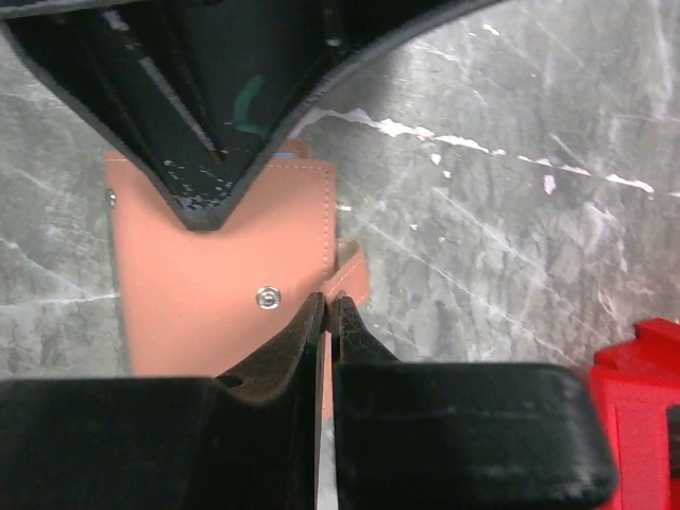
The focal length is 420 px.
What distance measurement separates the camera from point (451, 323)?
19.7 centimetres

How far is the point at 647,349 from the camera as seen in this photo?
211 mm

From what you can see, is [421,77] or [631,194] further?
[631,194]

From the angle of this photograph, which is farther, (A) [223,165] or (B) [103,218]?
(B) [103,218]

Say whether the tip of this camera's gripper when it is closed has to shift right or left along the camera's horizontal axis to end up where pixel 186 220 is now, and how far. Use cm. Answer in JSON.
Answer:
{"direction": "left", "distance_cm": 4.7}

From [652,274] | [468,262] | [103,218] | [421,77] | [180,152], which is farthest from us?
[652,274]

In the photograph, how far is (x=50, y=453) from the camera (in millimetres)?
30

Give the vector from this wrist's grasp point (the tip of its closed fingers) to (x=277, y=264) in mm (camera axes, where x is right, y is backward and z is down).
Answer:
(-22, -3, -12)

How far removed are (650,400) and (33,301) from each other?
251mm

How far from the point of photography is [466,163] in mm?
185

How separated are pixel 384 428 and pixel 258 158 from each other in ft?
0.282

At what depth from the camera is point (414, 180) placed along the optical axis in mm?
181

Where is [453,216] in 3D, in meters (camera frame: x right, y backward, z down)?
(0.047, -0.188, -0.016)

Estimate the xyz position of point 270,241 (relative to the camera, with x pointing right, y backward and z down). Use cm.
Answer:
(-2.8, -15.1, -0.4)

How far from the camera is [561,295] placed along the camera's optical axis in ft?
0.691

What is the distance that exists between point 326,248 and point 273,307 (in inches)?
1.16

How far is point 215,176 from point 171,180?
1.4 cm

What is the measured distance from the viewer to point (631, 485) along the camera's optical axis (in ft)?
0.644

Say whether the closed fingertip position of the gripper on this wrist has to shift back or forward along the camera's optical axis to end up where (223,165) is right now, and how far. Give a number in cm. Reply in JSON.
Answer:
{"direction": "back", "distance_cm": 4.0}

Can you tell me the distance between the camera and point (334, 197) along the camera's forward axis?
155 millimetres

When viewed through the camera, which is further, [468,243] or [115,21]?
[468,243]

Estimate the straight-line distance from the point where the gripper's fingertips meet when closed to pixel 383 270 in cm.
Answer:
4.0

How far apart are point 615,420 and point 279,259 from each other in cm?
16.9

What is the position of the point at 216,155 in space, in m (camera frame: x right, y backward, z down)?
(-0.034, -0.107, -0.025)

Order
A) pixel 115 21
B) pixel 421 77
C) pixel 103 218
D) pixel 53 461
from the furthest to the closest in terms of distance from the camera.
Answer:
pixel 421 77 → pixel 103 218 → pixel 115 21 → pixel 53 461

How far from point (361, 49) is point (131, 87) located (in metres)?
0.053

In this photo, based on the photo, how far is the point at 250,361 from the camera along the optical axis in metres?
0.087
